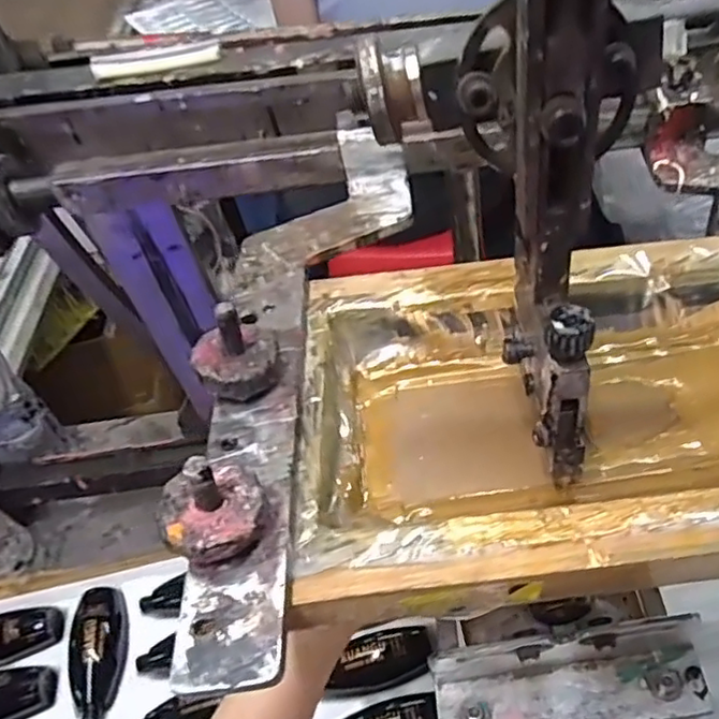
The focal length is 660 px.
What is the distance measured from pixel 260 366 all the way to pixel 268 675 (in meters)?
0.11

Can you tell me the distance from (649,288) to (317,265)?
154 mm

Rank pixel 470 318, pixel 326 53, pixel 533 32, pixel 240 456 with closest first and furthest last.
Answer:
pixel 533 32 < pixel 240 456 < pixel 470 318 < pixel 326 53

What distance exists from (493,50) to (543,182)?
0.04 meters

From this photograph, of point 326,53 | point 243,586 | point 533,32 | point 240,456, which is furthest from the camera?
point 326,53

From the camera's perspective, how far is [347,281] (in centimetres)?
31.9

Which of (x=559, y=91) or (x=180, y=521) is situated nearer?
(x=559, y=91)

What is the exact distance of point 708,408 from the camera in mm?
252

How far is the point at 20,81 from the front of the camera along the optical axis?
416 millimetres

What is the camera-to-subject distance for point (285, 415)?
256mm

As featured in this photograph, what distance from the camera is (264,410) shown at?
0.850 ft

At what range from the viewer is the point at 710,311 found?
281mm

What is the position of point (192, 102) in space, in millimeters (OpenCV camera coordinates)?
(-80, -129, 391)

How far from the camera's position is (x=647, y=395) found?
26.4cm

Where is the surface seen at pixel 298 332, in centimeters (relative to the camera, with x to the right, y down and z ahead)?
(-2.1, -0.9, 28.9)

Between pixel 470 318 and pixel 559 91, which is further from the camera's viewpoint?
pixel 470 318

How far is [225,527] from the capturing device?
0.679 ft

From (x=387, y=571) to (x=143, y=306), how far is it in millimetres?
325

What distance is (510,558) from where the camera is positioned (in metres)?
0.20

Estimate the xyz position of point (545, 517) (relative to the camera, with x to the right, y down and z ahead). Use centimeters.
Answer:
(6.3, 5.3, 20.6)

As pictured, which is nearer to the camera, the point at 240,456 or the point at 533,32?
the point at 533,32

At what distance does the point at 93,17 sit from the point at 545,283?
6.600ft

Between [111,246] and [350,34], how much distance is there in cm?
18.8
